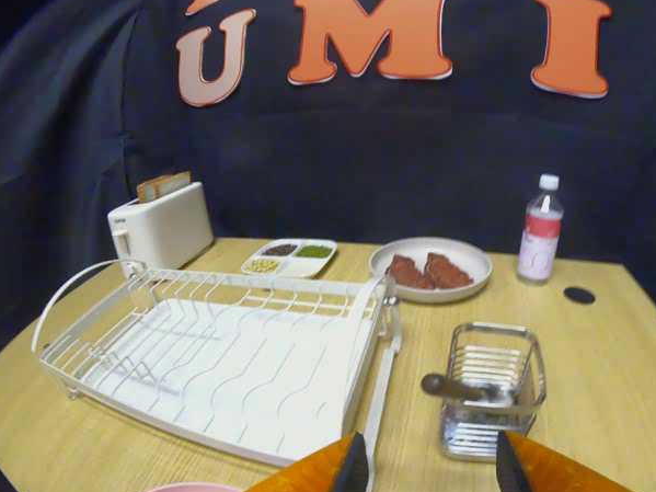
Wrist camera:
> Which sits in front relative to the camera, the spot at pixel [238, 79] or the spot at pixel [163, 189]?
the spot at pixel [163, 189]
> Which sits in front relative to the camera, the spot at pixel [478, 178] or the spot at pixel [462, 450]?
the spot at pixel [462, 450]
> Which sits in front relative to the camera, the spot at pixel [623, 273] or the spot at pixel [260, 130]?
the spot at pixel [623, 273]
> Estimate the real-world distance between the spot at pixel [478, 178] and the spot at pixel [462, 450].
roughly 55.5 cm
> From the spot at pixel [238, 79], how far is the spot at pixel [260, 130]?
roughly 16.7 cm
> Range to the spot at pixel [347, 174]?
roughly 73.0 cm
